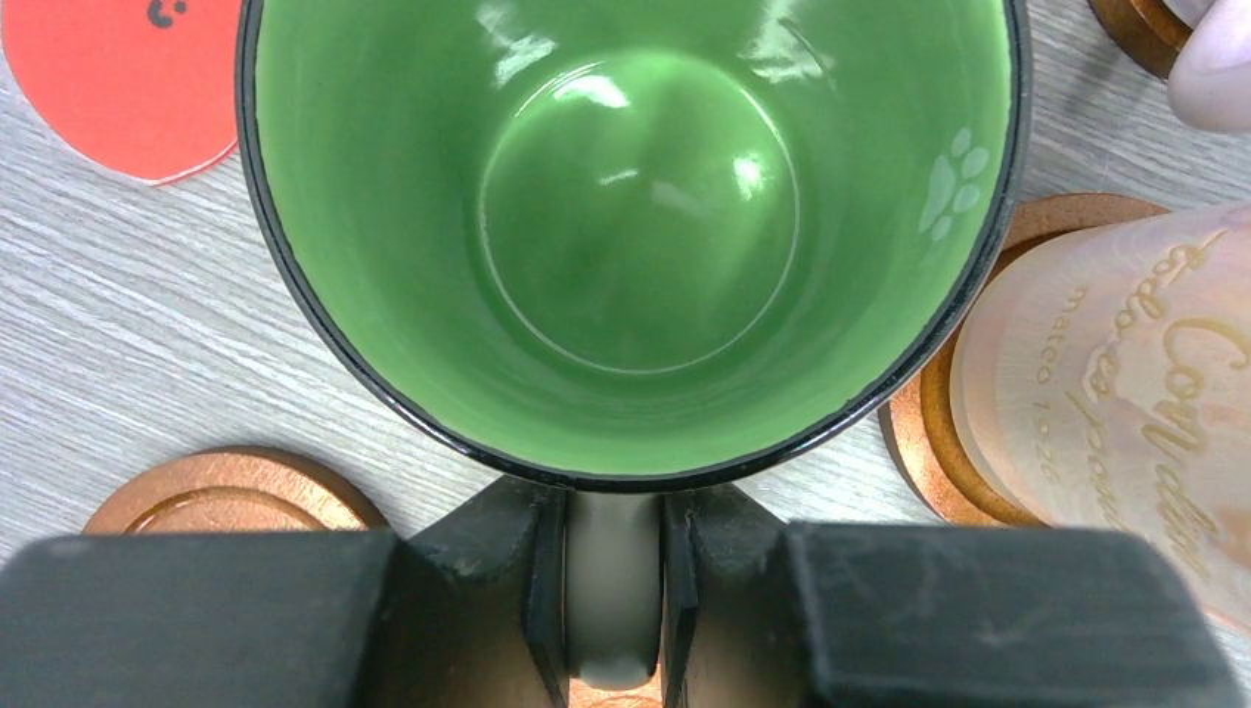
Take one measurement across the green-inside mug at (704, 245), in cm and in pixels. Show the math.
Actual span: about 9.2 cm
Edge pixels: (270, 245), (997, 245)
Span in the image = 997 - 270 = 727 px
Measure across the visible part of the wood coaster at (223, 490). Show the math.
Actual span: about 7.3 cm
Edge pixels: (115, 492), (355, 488)
Span in the image = sqrt((355 - 115)^2 + (492 - 488)^2) = 240 px
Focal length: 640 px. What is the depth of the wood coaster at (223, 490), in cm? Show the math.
Distance from the camera = focal length * actual span / span in the image = 640 * 7.3 / 240 = 19.5 cm
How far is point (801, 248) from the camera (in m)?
0.156
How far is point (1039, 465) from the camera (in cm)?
14.3
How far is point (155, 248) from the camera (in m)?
0.199
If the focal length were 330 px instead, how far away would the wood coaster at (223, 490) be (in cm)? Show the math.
Distance from the camera = focal length * actual span / span in the image = 330 * 7.3 / 240 = 10.0 cm
